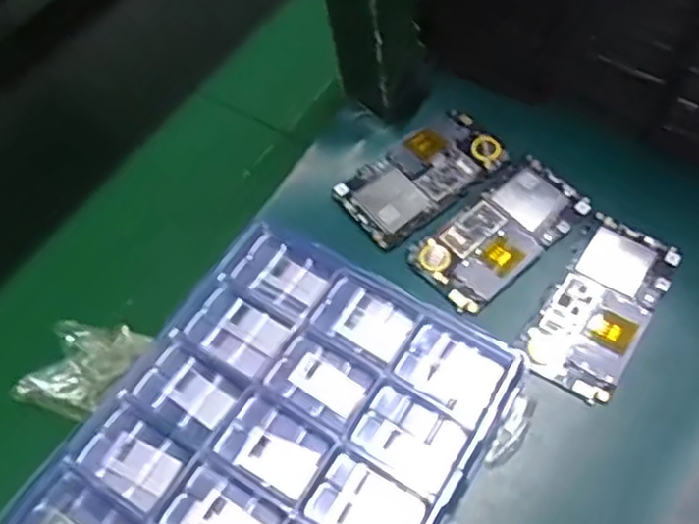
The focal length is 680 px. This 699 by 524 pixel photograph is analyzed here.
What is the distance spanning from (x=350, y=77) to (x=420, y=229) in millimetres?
124

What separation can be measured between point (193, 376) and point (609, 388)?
0.26 meters

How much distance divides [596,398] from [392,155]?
0.23 metres

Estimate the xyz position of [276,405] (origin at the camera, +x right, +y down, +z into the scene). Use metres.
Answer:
(-0.043, 0.085, 0.411)

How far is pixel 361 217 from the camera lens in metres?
0.49

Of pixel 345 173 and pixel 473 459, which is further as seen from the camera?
pixel 345 173

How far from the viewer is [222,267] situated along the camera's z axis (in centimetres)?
46.1

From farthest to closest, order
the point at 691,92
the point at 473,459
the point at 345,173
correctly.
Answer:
the point at 345,173
the point at 691,92
the point at 473,459

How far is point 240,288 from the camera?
1.491 ft

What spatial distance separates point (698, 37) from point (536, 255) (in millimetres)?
168

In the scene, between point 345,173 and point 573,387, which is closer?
point 573,387

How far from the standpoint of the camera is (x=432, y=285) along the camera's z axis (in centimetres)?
46.2

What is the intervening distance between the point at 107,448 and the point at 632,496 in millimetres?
307

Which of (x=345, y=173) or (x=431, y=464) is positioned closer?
(x=431, y=464)

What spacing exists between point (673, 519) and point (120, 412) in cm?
32.7

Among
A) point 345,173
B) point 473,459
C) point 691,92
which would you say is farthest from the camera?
point 345,173

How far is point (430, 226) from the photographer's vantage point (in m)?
0.48

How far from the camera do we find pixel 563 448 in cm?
39.9

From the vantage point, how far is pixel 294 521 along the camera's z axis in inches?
14.94

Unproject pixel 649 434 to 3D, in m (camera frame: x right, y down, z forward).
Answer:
(0.178, 0.102, 0.394)

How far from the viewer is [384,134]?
1.708 feet

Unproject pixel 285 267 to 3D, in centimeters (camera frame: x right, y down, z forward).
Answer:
(-4.3, 0.4, 46.5)

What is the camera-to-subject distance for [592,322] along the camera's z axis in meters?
0.43
